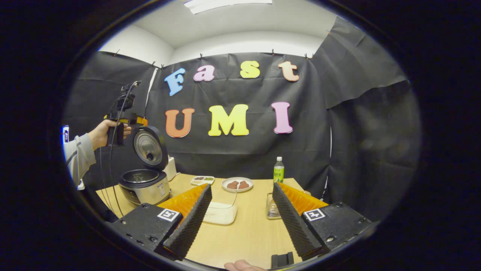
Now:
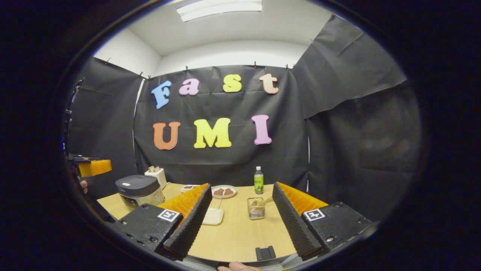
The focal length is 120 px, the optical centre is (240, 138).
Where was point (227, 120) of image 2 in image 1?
[245, 107]
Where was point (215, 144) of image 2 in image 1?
[231, 132]
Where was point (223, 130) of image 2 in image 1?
[240, 117]
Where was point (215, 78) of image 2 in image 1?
[231, 64]
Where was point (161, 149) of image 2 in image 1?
[172, 137]
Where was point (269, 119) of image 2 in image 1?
[290, 107]
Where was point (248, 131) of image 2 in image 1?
[267, 119]
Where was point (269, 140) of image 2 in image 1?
[290, 129]
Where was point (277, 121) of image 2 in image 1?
[299, 109]
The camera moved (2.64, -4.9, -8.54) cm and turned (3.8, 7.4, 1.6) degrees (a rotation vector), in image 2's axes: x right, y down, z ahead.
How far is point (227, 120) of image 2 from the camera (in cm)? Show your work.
Match in image 1: (245, 107)
Lens distortion: too large to triangulate
Depth ≈ 113.2 cm
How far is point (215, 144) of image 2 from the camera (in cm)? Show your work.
Match in image 1: (231, 132)
Lens distortion: small
With the camera's turn undone = (231, 132) rotated by (-3.8, -7.4, -1.6) degrees = (215, 140)
Parallax in y = 140 − 144 = -4 px, too small to triangulate
Depth ≈ 109.0 cm
